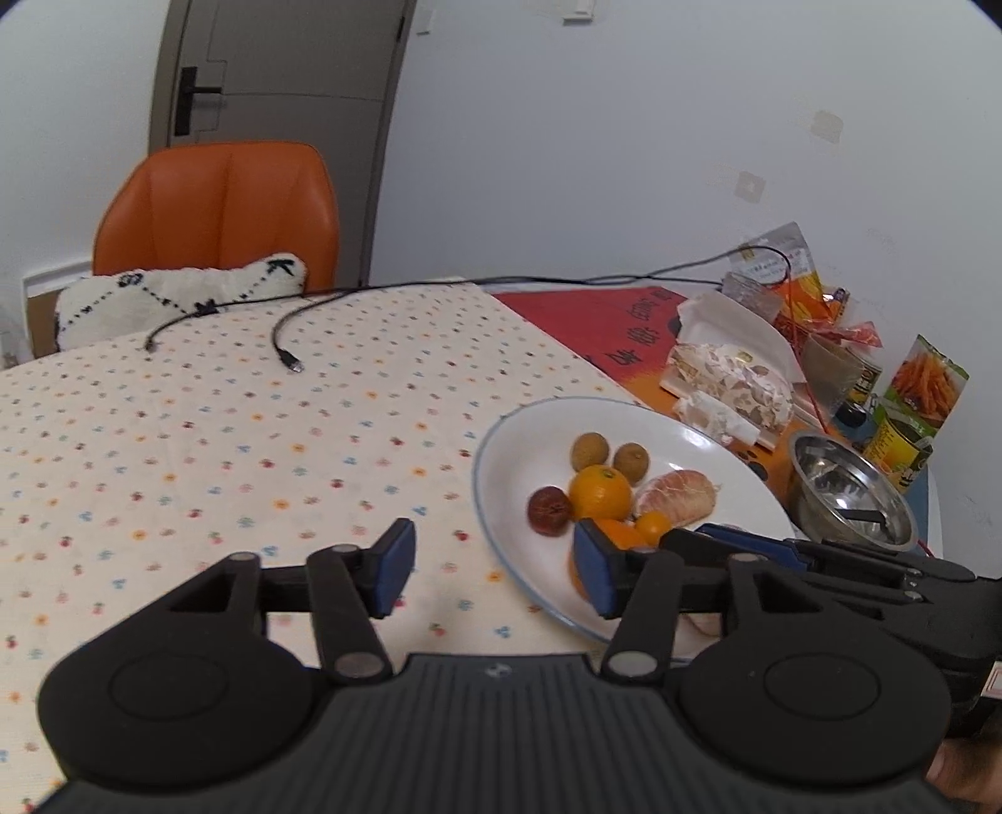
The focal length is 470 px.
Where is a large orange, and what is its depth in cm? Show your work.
Location: (600, 493)
Edge pixels: (567, 491), (631, 492)
Span in the image = √((631 − 567)² + (492 − 491)²) = 64 px
Actual span ≈ 3.8 cm
Depth = focal length × actual span / span in the image = 470 × 3.8 / 64 = 27.9 cm
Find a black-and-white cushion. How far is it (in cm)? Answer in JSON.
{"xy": [165, 295], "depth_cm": 59.7}
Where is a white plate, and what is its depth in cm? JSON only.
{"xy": [523, 453], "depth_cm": 28.8}
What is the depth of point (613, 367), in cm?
48.8
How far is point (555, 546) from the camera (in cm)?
25.5
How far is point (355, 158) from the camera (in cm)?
148.9
